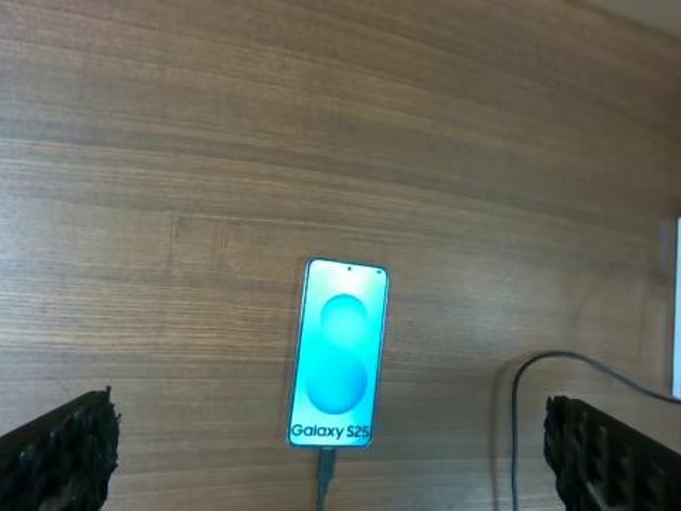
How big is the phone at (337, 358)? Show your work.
Actual size ≈ 14.5 cm
Edges: (328, 447), (348, 263)
Size in pixels = sqrt((348 - 328)^2 + (447 - 263)^2) = 185 px
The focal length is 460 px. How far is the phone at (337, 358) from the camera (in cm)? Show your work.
Depth = focal length * actual size / size in pixels = 460 * 14.5 / 185 = 36.1 cm
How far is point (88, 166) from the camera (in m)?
0.324
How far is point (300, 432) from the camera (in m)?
0.354
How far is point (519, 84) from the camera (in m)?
0.458
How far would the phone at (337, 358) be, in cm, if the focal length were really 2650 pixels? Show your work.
Depth = focal length * actual size / size in pixels = 2650 * 14.5 / 185 = 207.7 cm
